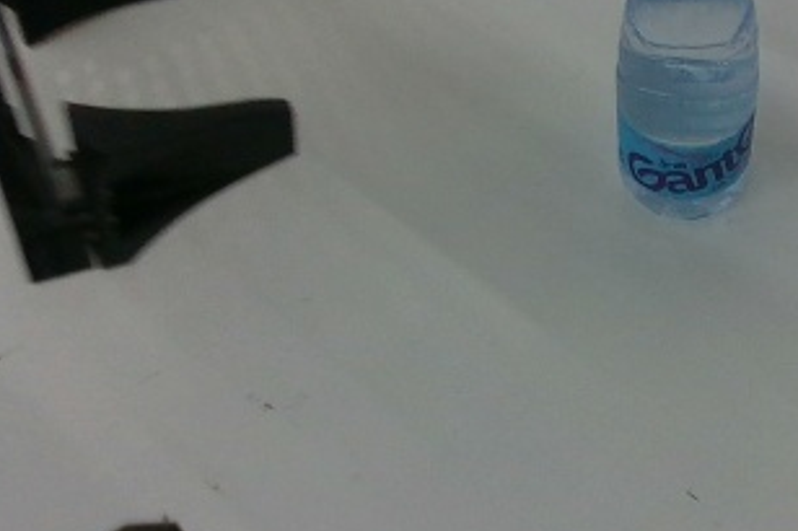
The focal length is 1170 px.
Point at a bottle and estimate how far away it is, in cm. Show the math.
Position in the image: (687, 55)
Opposite edges: (620, 51), (757, 51)
Span in the image = 757 - 620 = 137 px
Physical span ≈ 6.1 cm
Depth = focal length · physical span / span in the image = 1170 · 6.1 / 137 = 52.1 cm
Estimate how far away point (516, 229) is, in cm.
57.3
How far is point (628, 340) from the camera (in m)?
0.540
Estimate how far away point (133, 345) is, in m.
0.549
